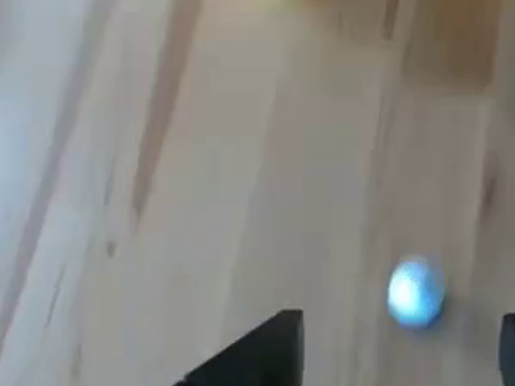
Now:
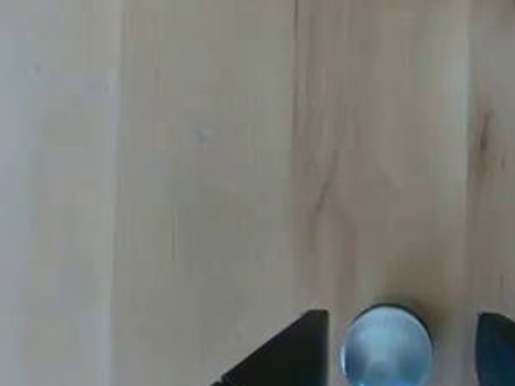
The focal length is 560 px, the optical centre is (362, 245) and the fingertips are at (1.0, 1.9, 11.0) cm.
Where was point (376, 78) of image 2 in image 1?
[426, 150]
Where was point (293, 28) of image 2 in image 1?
[378, 117]
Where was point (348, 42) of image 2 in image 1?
[411, 127]
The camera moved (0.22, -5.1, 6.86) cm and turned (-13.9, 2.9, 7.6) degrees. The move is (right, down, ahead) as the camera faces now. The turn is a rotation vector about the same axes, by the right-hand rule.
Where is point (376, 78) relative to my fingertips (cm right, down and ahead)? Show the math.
In image 1: (426, 150)
Lens distortion: small
Corrected for the turn = (426, 150) rotated by (13.9, -2.9, -7.6) degrees = (378, -4)
Parallax in y = -4 - 78 = -82 px
Pixels from centre = -4 - 245 = -249 px
Depth = (focal length * move down - pixels from centre * move ahead) / parallax = (560 * (-5.1) - (-249) * 6.86) / (-82) = (-2856 - (-1708.14)) / (-82) = -1147.86 / (-82) = 14.0 cm
Right of the camera = (x - centre x) * depth / focal length = (376 - 362) * 14.0 / 560 = 0.3 cm
Down from the camera = (y - centre y) * depth / focal length = (78 - 245) * 14.0 / 560 = -4.2 cm
From the fingertips = (right, down, depth) - fingertips = (0.3, -4.2, 14.0) - (1.0, 1.9, 11.0) = (-0.7, -6.1, 3.0) cm
Would closing now pinch that exact spot? no
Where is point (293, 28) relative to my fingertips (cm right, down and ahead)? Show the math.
In image 1: (378, 117)
Lens distortion: small
Corrected for the turn = (378, 117) rotated by (13.9, -2.9, -7.6) degrees = (321, -36)
Parallax in y = -36 - 28 = -64 px
Pixels from centre = -36 - 245 = -281 px
Depth = (focal length * move down - pixels from centre * move ahead) / parallax = (560 * (-5.1) - (-281) * 6.86) / (-64) = (-2856 - (-1927.66)) / (-64) = -928.34 / (-64) = 14.5 cm
Right of the camera = (x - centre x) * depth / focal length = (293 - 362) * 14.5 / 560 = -1.8 cm
Down from the camera = (y - centre y) * depth / focal length = (28 - 245) * 14.5 / 560 = -5.6 cm
From the fingertips = (right, down, depth) - fingertips = (-1.8, -5.6, 14.5) - (1.0, 1.9, 11.0) = (-2.8, -7.5, 3.5) cm
Would closing now pinch that exact spot? no
